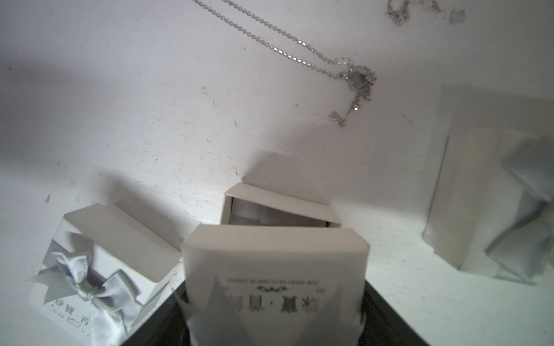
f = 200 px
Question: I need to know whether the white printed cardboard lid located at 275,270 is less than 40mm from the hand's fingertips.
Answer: yes

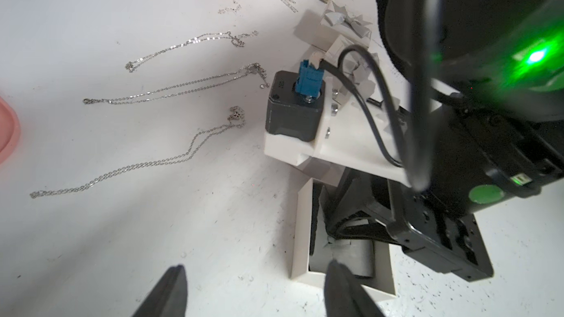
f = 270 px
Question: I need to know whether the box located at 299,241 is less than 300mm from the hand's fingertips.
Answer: yes

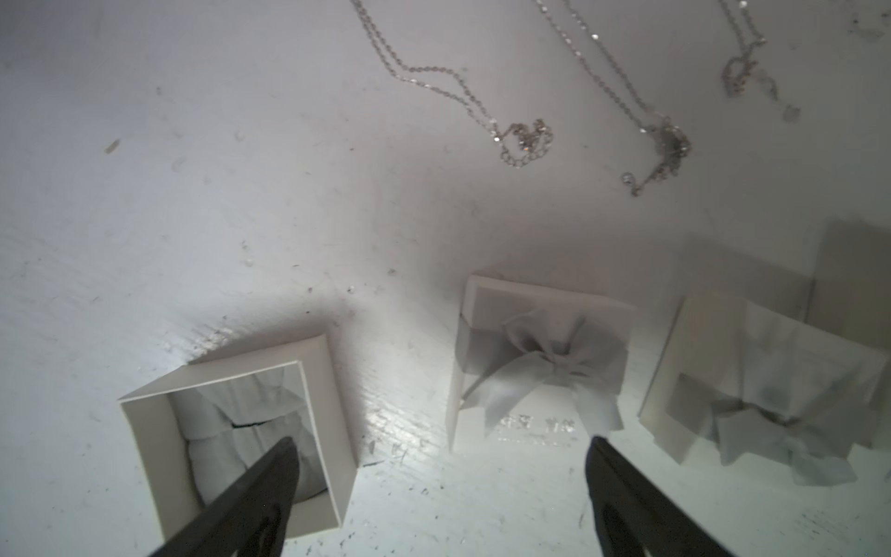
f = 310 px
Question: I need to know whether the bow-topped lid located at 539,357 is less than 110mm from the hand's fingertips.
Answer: yes

